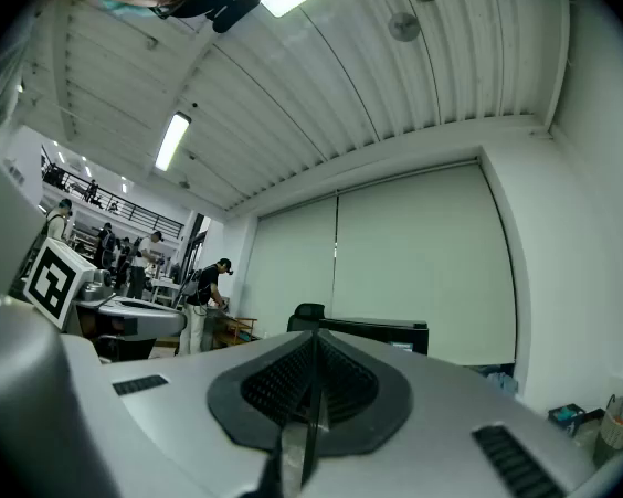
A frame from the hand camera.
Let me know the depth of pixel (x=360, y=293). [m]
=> about 1.614 m
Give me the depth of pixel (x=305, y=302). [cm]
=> about 197.8 cm
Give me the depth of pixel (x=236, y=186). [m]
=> about 2.818 m
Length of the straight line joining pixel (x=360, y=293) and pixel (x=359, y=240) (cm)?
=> about 58.3 cm
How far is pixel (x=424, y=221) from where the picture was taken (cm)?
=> about 142.2 cm
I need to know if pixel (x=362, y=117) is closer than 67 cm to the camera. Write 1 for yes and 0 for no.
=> 0
